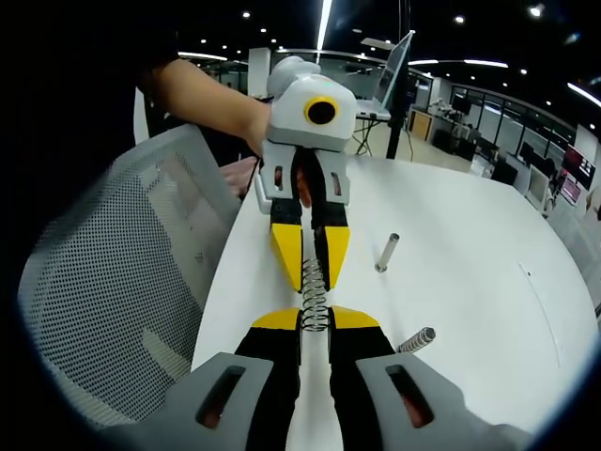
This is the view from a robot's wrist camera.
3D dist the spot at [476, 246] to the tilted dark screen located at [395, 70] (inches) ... 16.6
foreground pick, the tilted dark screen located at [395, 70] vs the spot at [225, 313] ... spot at [225, 313]
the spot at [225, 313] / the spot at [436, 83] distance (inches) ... 271.6
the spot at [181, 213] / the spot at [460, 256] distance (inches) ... 16.9
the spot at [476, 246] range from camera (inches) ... 11.1
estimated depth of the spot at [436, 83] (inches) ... 154.8
